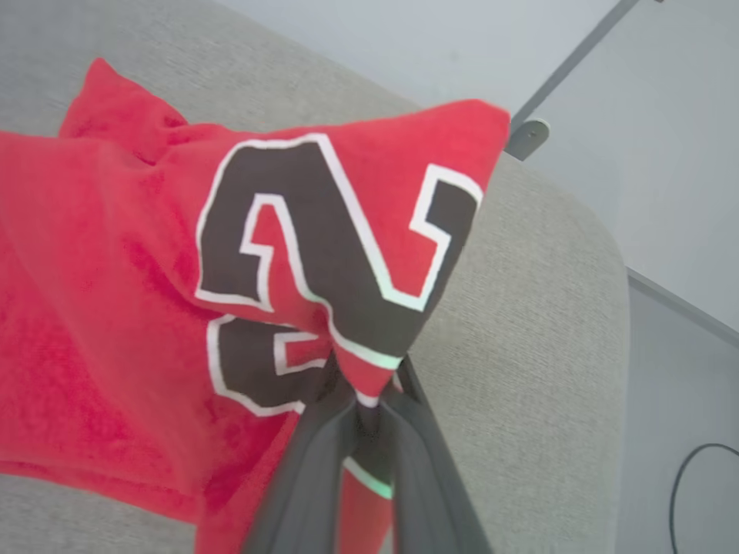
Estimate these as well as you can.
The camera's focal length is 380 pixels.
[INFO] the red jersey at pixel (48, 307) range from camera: 6 in
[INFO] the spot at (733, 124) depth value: 18 in
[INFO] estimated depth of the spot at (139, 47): 9 in
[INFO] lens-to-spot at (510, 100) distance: 18 in
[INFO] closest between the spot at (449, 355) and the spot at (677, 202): the spot at (449, 355)
